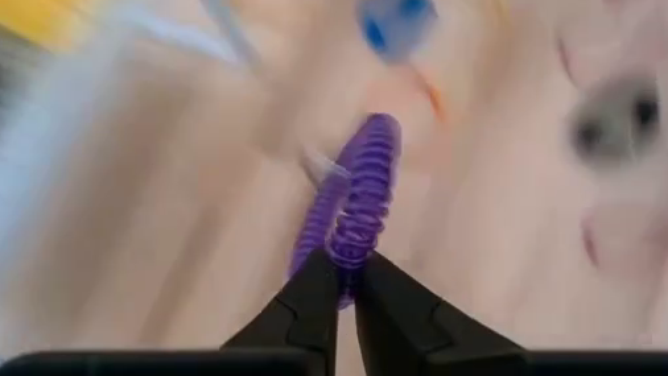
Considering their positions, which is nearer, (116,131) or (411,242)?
(411,242)

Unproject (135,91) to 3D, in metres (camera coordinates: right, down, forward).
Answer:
(-0.170, -0.082, 0.355)

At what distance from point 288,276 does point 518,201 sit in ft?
0.529

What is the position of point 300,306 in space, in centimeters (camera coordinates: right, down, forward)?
(-0.6, 2.0, 7.2)

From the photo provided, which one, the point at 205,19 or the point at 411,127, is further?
the point at 205,19

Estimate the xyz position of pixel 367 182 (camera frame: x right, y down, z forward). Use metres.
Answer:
(0.008, -0.001, 0.102)

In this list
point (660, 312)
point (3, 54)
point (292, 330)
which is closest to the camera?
point (292, 330)

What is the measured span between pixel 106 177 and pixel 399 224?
237 mm

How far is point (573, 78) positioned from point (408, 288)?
284mm

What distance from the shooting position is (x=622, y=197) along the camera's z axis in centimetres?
27.8

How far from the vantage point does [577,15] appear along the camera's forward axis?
1.031ft

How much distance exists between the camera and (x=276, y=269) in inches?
11.74

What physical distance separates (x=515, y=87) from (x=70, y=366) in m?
0.322

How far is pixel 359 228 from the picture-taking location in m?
0.098

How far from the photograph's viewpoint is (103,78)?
36.4cm

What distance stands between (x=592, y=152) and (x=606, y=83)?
0.166ft

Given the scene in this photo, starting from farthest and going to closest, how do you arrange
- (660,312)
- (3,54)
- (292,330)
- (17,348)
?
1. (3,54)
2. (17,348)
3. (660,312)
4. (292,330)

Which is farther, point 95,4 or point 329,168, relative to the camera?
point 95,4

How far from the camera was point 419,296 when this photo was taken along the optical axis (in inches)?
3.02

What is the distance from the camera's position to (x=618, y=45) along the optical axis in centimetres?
30.4

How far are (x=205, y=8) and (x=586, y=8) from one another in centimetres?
29.7

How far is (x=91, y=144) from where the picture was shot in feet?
1.145

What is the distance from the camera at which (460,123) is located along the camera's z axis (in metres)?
0.306
